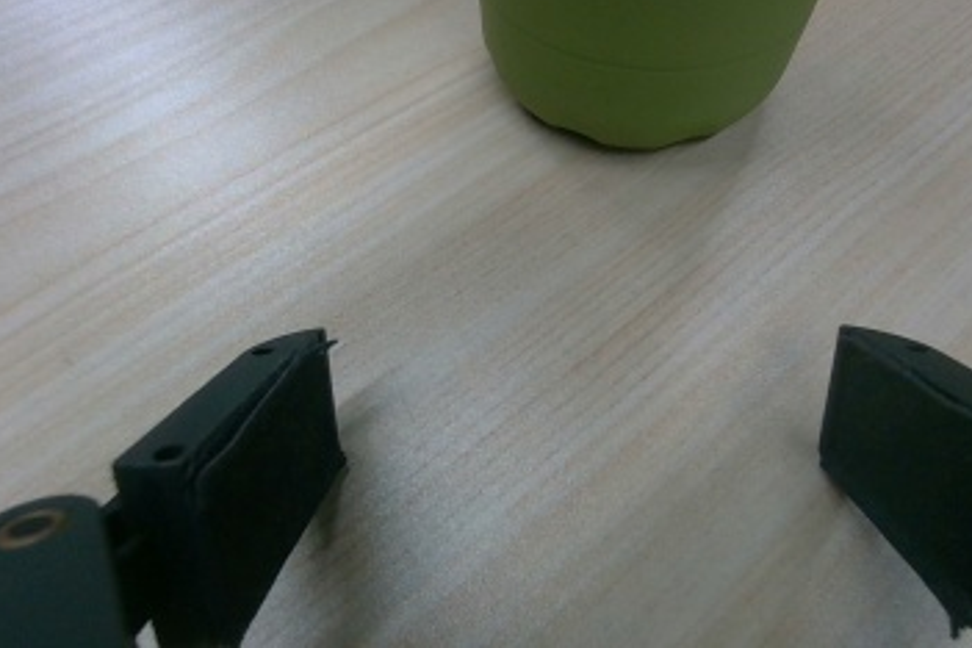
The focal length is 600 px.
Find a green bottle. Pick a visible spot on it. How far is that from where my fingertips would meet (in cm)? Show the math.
Where the fingertips would meet: at (583, 356), depth ≈ 11.4 cm
Green bottle: at (641, 62), depth ≈ 11.1 cm
Forward = object depth - fingertip depth = 11.1 - 11.4 = -0.3 cm
Right of the fingertips ≈ 1.1 cm
Down from the fingertips ≈ -5.5 cm
Distance = √(forward² + right² + down²) = √((-0.3)² + 1.1² + (-5.5)²) = 5.6 cm
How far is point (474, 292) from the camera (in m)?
0.12
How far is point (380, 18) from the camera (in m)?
0.16
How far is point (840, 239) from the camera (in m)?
0.12
